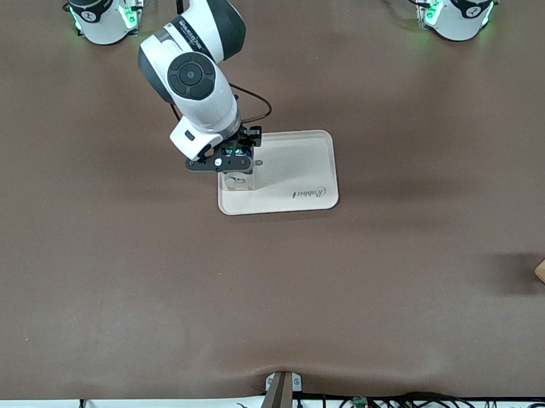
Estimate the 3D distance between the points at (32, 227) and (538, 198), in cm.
129.2
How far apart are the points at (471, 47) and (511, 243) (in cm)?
57.1
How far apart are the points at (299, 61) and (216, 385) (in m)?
0.864
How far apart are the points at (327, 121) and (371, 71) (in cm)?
20.8
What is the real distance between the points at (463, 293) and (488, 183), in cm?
29.3
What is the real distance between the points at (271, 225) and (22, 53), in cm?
91.5
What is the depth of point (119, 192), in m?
1.121
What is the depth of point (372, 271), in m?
1.034
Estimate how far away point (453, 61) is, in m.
1.249
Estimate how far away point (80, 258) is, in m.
1.065
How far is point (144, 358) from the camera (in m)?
0.980
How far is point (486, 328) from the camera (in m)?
0.988
